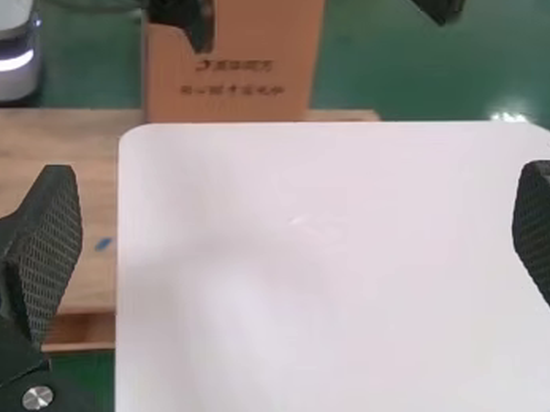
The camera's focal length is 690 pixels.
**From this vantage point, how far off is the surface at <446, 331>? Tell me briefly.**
I'd estimate 0.652 m.

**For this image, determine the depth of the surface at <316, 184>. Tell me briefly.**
Approximately 0.812 m.

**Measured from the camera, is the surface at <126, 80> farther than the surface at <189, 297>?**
Yes

